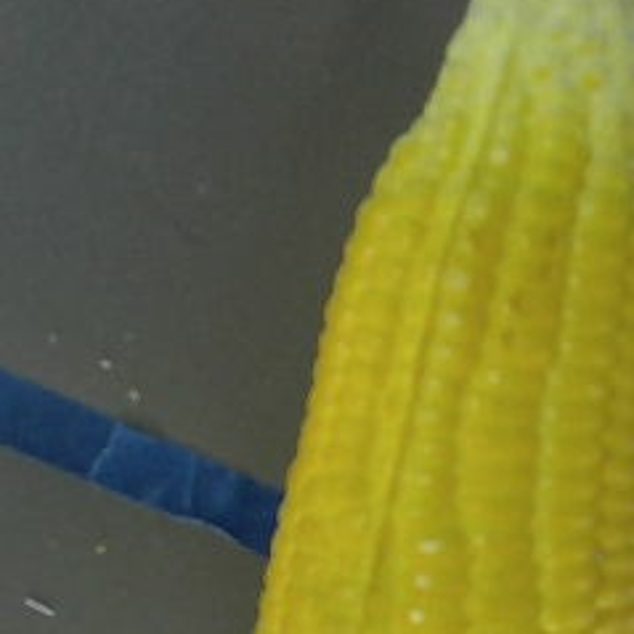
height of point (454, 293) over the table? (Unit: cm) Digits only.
4.0

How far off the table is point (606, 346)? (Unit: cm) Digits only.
4.1

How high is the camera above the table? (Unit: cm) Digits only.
17.8

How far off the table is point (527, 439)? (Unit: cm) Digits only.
4.4

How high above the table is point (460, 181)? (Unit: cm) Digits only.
3.5

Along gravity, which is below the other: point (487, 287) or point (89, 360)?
point (89, 360)

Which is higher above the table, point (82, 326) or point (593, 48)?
point (593, 48)

